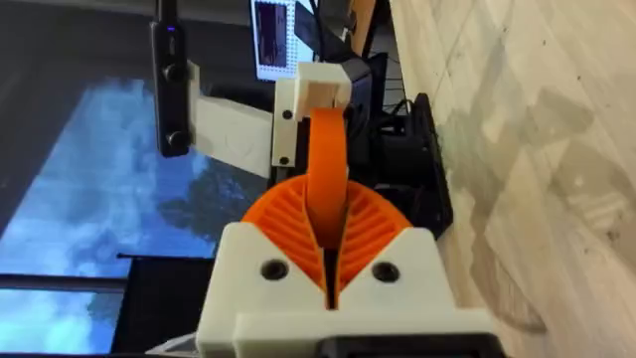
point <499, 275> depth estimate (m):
0.31
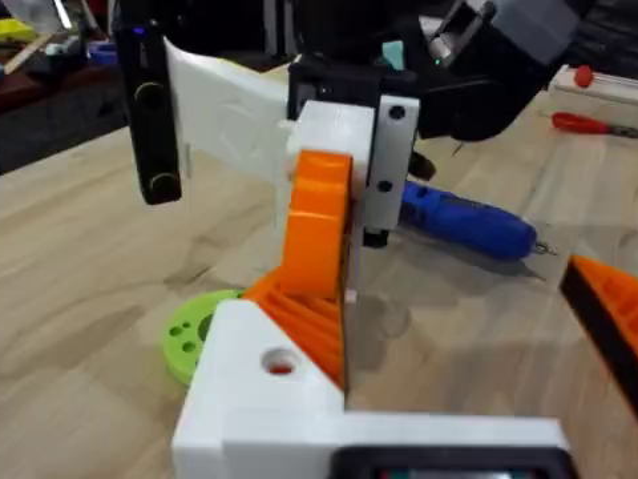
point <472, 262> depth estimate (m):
0.45
